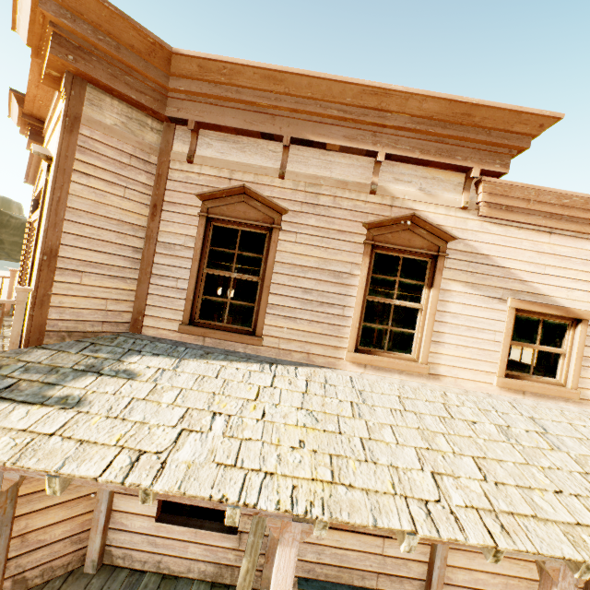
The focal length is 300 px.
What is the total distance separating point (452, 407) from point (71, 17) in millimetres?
6614

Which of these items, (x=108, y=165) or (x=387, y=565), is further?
(x=387, y=565)

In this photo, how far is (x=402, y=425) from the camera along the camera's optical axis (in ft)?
11.3

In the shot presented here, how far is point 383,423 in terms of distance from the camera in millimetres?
3418

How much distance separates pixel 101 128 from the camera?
3.94 m

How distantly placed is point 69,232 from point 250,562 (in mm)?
5230

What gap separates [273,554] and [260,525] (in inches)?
19.1

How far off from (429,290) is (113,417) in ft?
14.3

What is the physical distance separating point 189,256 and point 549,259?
5509 mm

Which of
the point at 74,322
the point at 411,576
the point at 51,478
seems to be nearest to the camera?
the point at 51,478

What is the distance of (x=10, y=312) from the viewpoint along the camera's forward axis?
22.5 ft

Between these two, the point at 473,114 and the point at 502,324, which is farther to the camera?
the point at 502,324

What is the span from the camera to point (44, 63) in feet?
13.0

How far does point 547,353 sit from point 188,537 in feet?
23.6

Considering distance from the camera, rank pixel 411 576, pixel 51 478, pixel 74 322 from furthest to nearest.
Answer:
pixel 411 576 → pixel 74 322 → pixel 51 478

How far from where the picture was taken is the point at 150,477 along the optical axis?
90.6 inches

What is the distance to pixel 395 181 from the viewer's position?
177 inches

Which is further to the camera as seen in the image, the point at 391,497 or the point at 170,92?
the point at 170,92

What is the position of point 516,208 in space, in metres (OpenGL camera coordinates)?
(3.33, 1.29, -4.43)

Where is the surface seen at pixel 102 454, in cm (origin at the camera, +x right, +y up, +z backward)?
(-158, -131, -242)

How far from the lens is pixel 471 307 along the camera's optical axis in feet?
14.8

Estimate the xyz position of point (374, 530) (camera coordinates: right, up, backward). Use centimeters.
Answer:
(69, -203, -254)

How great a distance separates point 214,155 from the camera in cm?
450
